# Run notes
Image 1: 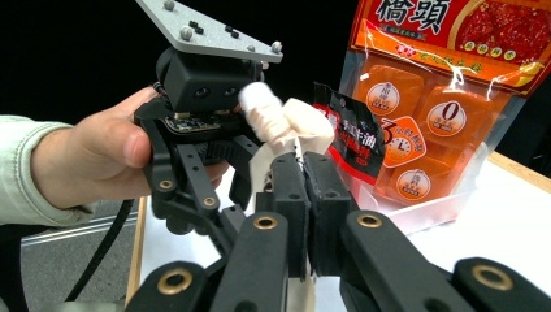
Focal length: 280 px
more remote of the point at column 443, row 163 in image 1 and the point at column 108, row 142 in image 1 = point at column 443, row 163 in image 1
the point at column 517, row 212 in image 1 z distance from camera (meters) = 0.34
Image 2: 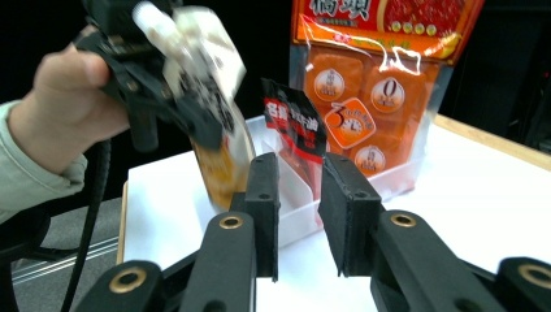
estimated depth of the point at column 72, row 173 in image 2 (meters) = 0.30
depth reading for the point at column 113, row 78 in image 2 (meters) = 0.19
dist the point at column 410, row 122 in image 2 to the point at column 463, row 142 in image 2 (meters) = 0.18
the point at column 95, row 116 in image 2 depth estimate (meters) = 0.26
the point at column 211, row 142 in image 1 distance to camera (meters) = 0.19
